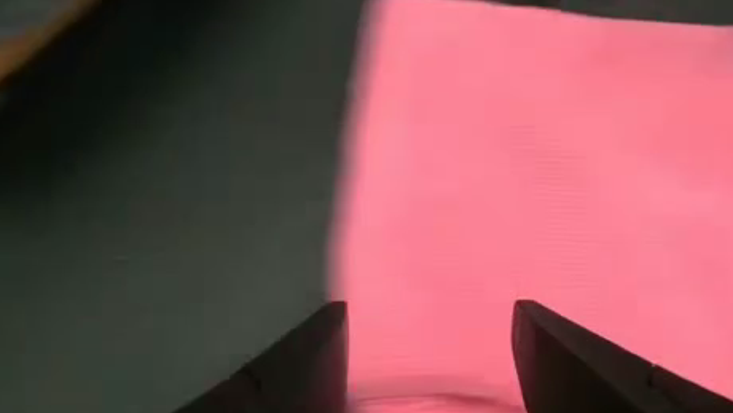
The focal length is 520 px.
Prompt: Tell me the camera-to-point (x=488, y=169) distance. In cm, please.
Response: Around 16.6 cm.

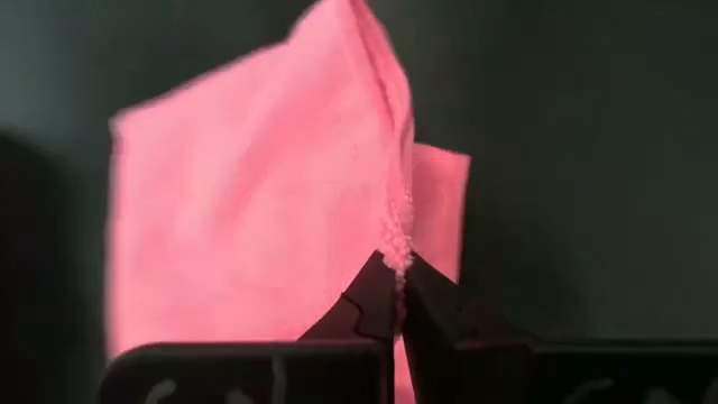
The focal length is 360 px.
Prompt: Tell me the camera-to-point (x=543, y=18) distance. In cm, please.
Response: Around 16.3 cm.

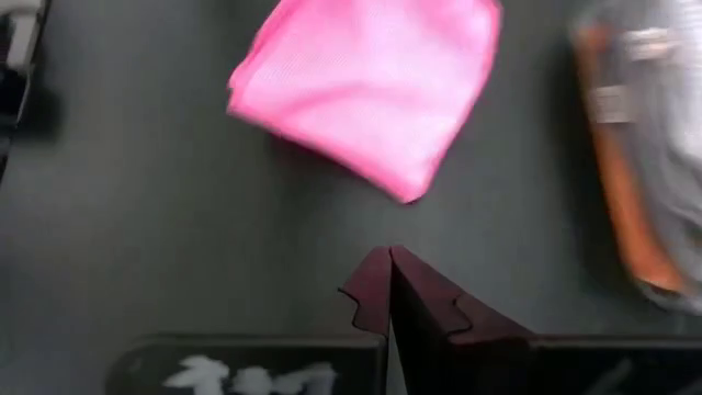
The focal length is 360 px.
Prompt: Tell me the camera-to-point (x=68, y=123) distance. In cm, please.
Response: Around 27.2 cm.

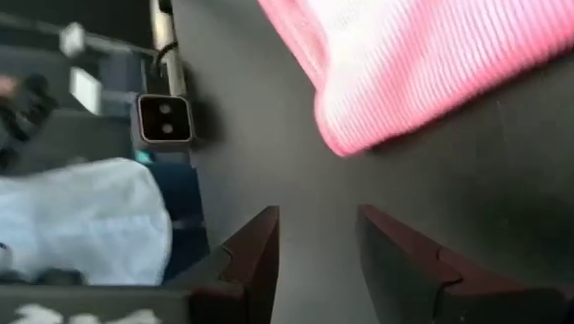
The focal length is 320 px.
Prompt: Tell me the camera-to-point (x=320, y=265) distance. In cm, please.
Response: Around 18.6 cm.

